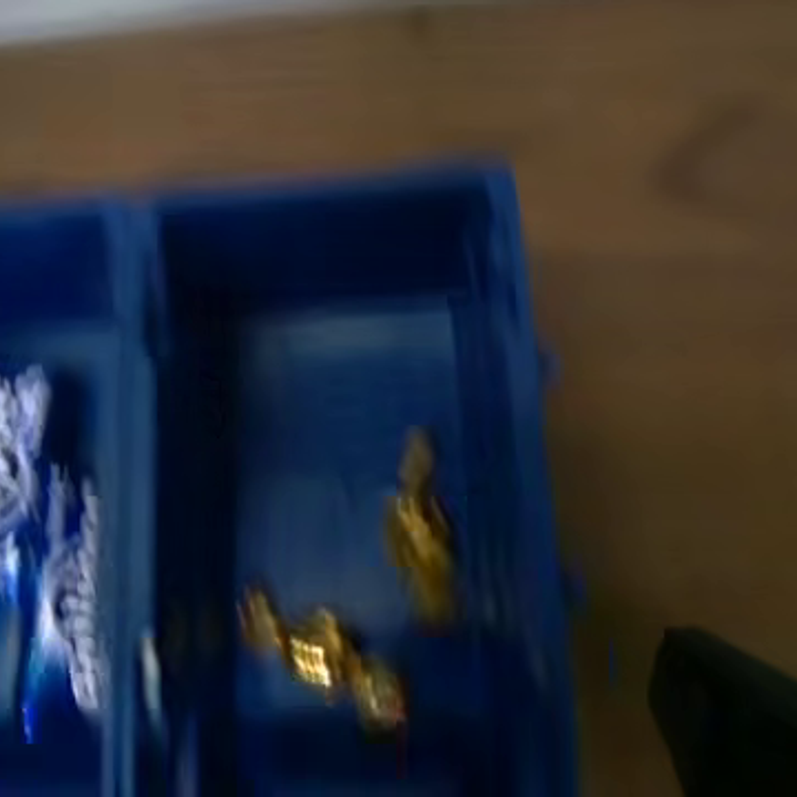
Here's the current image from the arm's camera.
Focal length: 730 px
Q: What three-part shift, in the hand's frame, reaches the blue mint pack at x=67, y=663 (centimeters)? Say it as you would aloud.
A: eight centimetres to the left, then nine centimetres down, then seven centimetres forward
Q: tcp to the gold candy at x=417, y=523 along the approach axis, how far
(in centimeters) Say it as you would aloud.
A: twelve centimetres
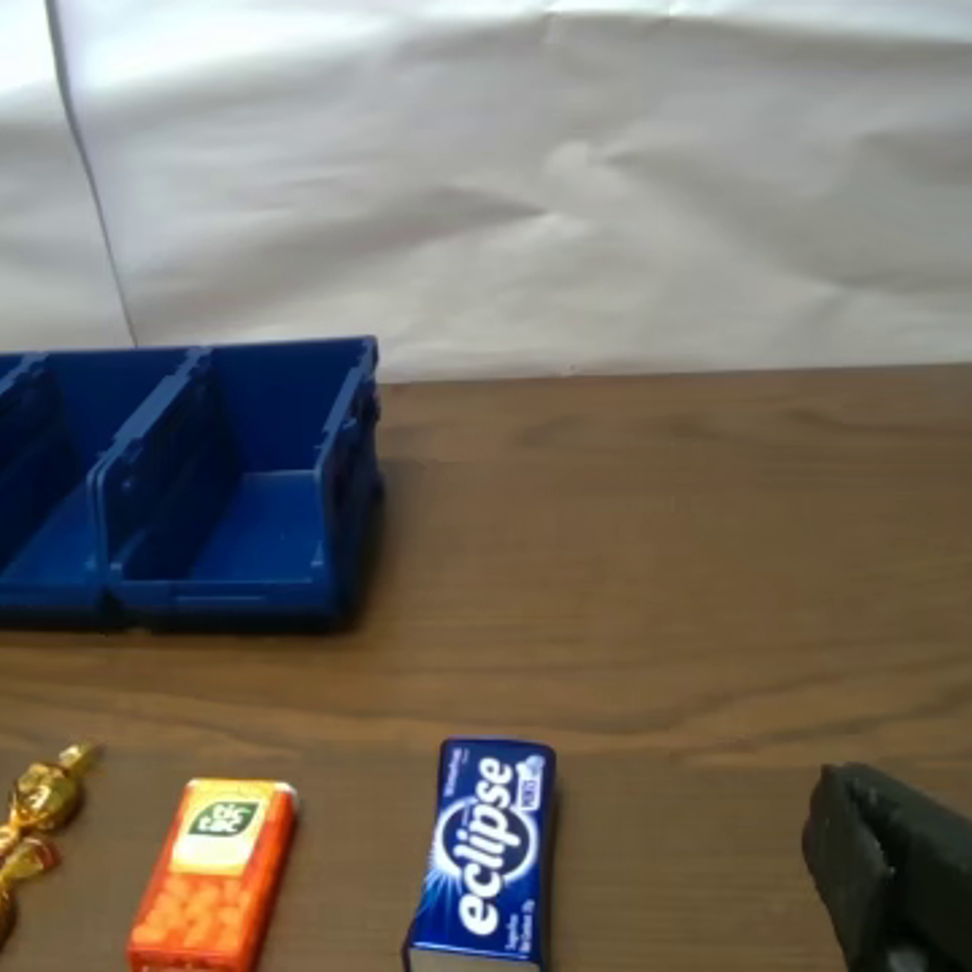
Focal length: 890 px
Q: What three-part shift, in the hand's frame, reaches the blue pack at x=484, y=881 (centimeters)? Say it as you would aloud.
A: two centimetres to the right, then fourteen centimetres down, then ten centimetres forward
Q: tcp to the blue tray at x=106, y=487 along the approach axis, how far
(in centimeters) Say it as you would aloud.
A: twenty-five centimetres
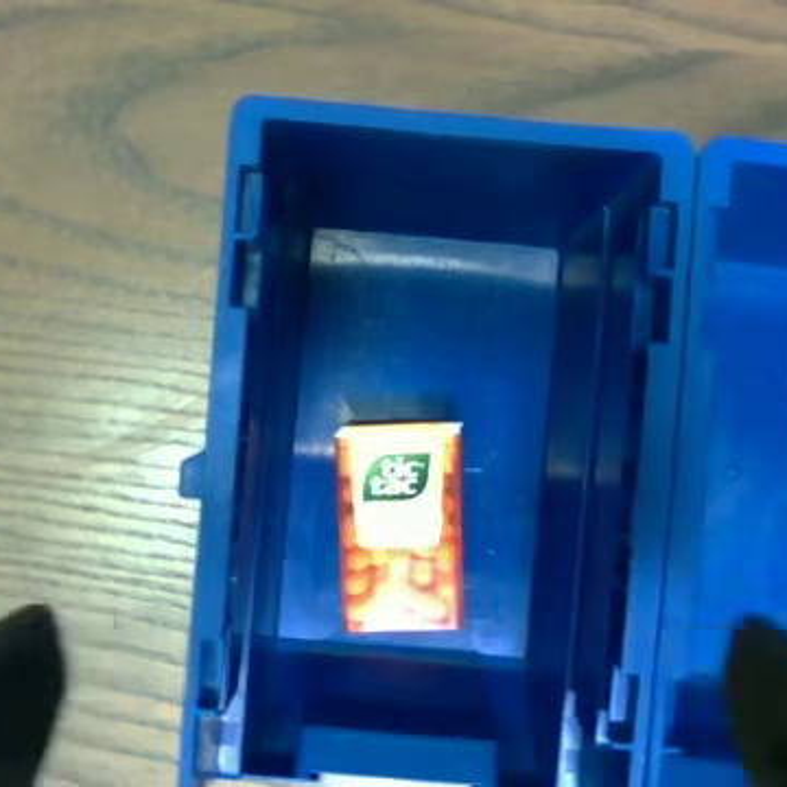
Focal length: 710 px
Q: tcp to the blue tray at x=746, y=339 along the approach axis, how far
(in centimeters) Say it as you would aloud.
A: fifteen centimetres
